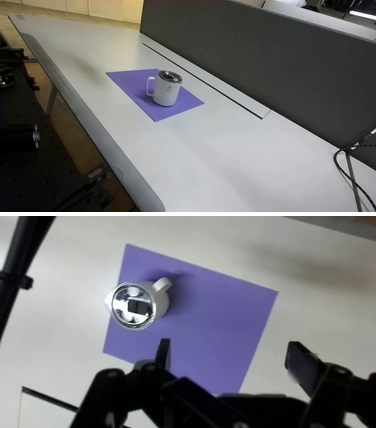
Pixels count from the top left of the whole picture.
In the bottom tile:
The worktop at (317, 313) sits 42.8 cm from the camera.
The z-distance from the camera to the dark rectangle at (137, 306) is 37.9 cm.
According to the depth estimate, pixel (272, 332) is 44.9 cm from the camera.
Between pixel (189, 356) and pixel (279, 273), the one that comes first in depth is pixel (279, 273).
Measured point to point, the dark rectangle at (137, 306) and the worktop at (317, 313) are 34.8 cm apart.
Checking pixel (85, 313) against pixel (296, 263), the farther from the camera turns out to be pixel (85, 313).
